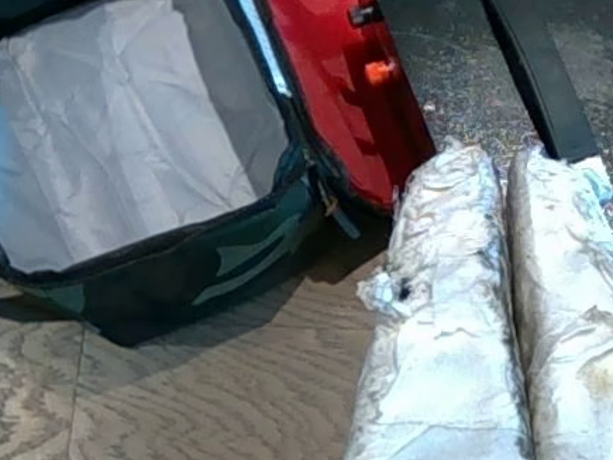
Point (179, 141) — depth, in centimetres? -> 75.5 centimetres
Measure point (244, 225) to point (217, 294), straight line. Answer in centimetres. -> 10.4 centimetres
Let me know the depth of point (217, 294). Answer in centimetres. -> 67.2 centimetres
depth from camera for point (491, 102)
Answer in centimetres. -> 58.9 centimetres
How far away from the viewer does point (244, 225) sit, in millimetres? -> 584 millimetres
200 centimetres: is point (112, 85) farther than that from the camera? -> no
